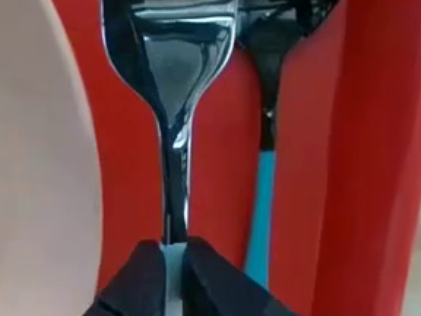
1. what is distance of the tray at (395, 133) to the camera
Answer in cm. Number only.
16.0
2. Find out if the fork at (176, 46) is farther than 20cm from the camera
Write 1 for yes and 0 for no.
0
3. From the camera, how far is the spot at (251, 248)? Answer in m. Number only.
0.173
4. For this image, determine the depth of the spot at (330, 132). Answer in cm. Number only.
17.2
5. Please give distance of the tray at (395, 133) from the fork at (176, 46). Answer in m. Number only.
0.088
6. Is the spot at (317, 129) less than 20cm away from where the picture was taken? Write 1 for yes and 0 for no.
1
